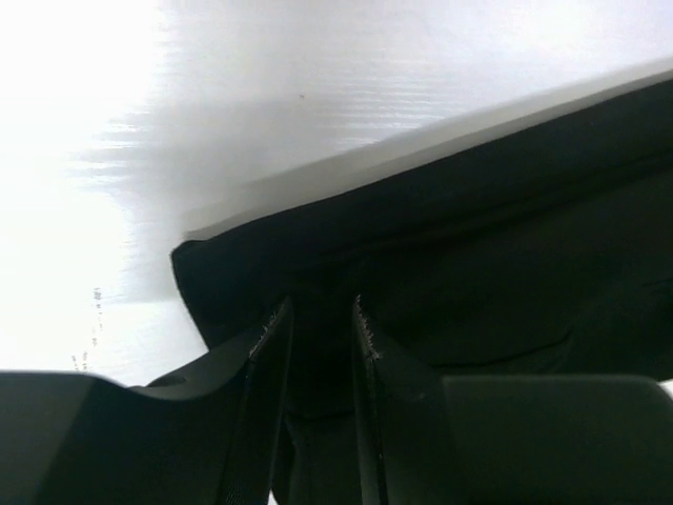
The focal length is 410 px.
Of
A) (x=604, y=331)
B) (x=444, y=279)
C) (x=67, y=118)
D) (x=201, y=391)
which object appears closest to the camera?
(x=201, y=391)

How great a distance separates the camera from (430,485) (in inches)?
1.65

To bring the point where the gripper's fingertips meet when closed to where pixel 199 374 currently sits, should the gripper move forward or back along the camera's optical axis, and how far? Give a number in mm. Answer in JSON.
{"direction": "back", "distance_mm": 70}

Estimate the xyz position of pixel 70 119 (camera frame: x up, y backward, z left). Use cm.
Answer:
(3.7, -10.9, 7.1)

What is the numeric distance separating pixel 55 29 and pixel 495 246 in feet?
0.50

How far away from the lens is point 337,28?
0.12 metres

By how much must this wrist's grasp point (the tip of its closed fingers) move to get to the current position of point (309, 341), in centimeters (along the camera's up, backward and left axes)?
(-1.6, -0.8, 0.4)

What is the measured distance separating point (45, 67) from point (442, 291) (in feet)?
0.47

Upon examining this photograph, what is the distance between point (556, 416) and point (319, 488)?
0.18 m

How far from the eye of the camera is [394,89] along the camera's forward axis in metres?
0.13

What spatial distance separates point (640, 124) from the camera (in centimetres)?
15.5

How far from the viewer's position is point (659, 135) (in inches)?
6.25

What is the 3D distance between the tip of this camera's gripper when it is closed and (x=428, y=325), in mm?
48

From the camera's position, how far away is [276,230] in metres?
0.14

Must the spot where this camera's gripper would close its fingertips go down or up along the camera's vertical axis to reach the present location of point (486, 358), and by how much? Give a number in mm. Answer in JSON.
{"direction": "down", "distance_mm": 28}

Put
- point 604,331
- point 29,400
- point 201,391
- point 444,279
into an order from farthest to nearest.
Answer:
point 604,331
point 444,279
point 201,391
point 29,400

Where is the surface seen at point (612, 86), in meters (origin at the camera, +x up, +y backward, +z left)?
(0.064, -0.154, -0.104)

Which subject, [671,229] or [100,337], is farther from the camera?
[671,229]

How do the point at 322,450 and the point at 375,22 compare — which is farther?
the point at 322,450

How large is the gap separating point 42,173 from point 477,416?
5.07 inches

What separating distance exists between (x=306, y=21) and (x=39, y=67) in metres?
0.07

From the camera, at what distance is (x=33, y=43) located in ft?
0.32

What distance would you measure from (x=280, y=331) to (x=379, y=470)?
0.212 feet

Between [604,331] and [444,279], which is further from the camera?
[604,331]

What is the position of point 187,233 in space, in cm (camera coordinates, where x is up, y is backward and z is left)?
(0.8, -13.5, 4.9)

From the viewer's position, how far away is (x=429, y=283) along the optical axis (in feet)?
0.52

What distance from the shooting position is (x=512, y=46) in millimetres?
135
